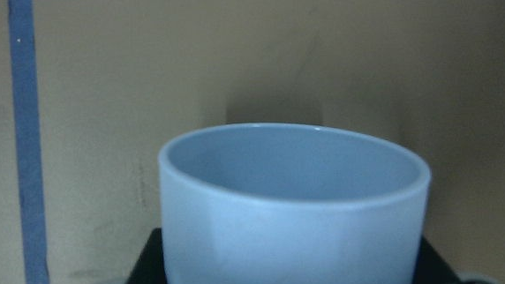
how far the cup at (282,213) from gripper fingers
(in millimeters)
66 millimeters
